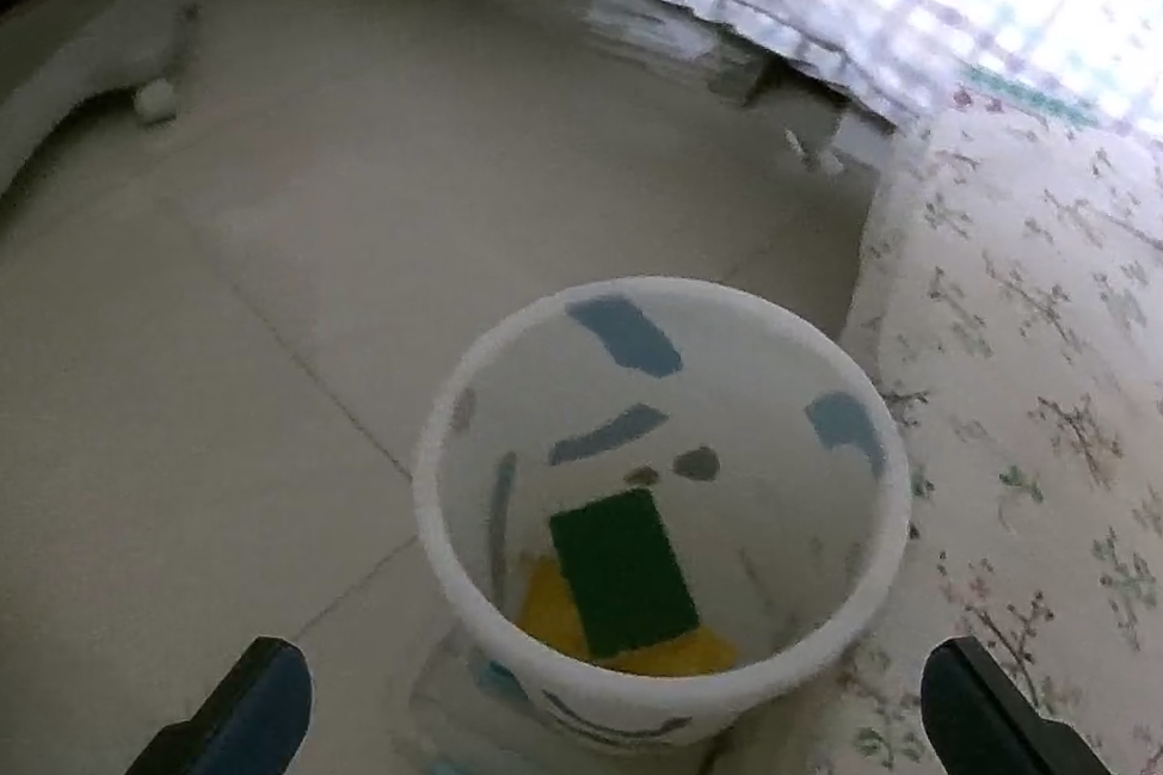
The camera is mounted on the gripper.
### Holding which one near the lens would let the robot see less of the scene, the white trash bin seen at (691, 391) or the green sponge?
The white trash bin

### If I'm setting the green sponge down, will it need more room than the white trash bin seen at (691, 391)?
No

